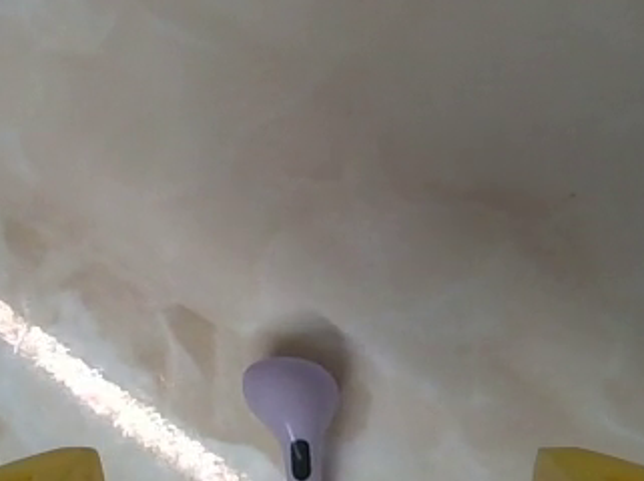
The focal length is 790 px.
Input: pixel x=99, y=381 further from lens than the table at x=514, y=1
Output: Yes
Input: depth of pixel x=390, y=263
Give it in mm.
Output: 136 mm or so.
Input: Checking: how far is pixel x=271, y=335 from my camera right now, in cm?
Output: About 14 cm.
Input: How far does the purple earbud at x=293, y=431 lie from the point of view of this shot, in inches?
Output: About 5 in.
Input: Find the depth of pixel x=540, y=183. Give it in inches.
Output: Approximately 5 in.
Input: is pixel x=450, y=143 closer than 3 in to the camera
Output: No
